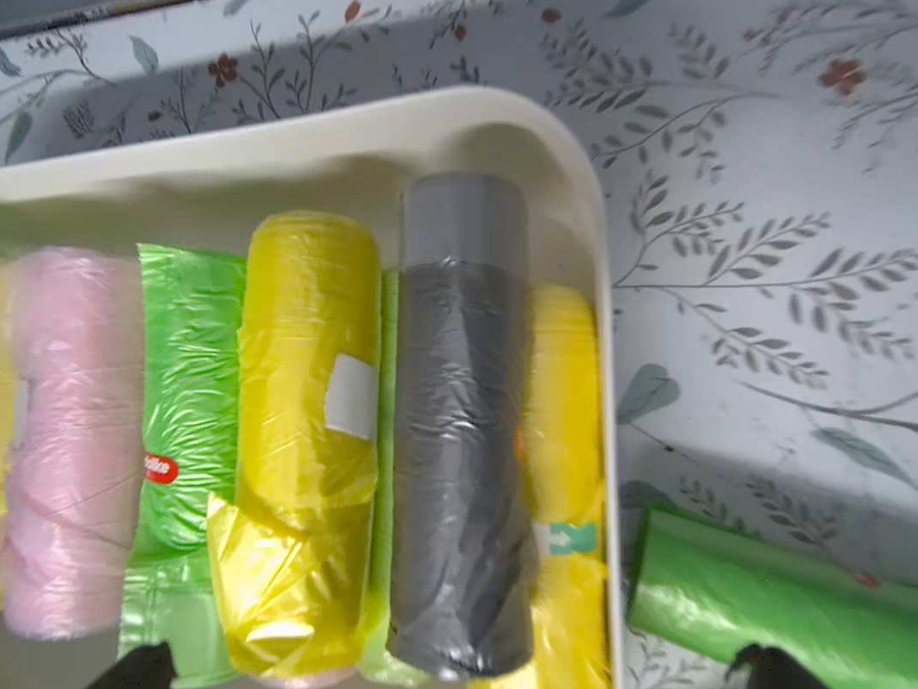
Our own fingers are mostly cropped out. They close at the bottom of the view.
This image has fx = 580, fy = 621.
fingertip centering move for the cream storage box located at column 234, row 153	9.3 cm to the left and 5.0 cm up
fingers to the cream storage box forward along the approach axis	17.8 cm
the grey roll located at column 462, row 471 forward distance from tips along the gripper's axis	7.8 cm
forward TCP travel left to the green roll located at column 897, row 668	6.1 cm
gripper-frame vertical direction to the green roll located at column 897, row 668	down
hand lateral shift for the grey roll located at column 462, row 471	0.1 cm to the left
